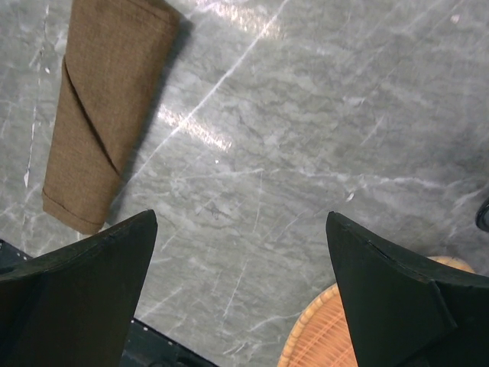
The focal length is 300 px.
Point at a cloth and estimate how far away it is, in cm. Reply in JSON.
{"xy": [119, 38], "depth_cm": 24.9}
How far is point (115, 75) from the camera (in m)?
0.26
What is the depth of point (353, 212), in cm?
27.4
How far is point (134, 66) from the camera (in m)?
0.25
